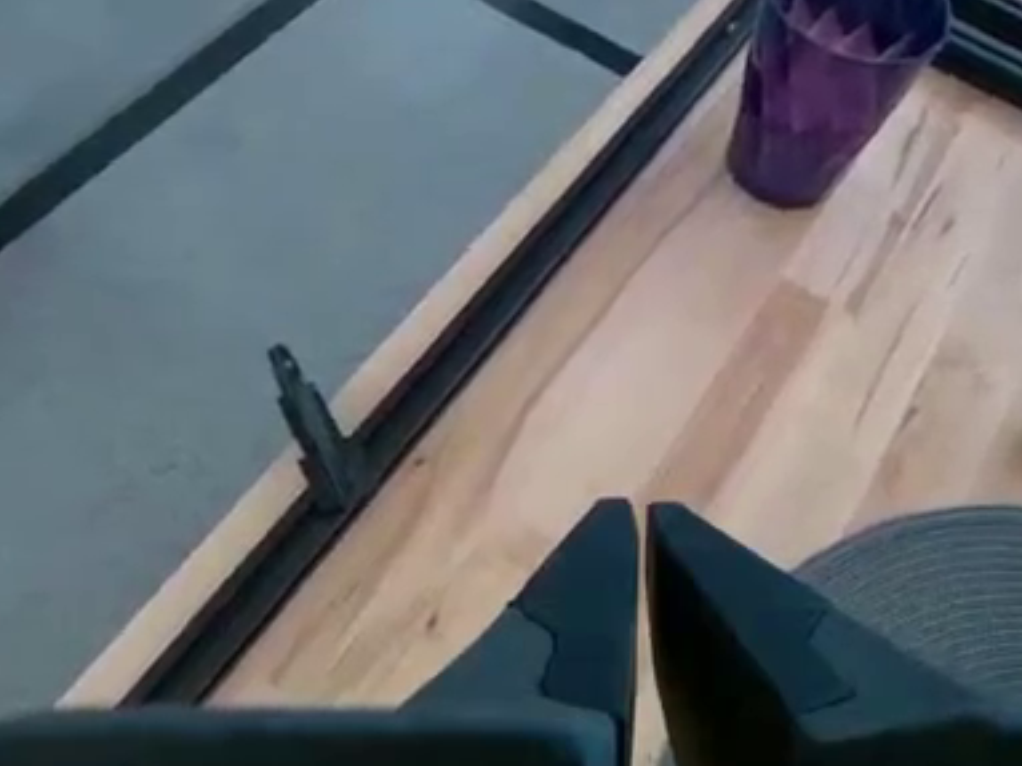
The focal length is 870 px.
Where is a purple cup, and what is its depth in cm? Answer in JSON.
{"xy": [852, 17], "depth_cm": 45.2}
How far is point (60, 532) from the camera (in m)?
1.191
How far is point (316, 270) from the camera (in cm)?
142.9
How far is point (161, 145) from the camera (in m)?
1.521
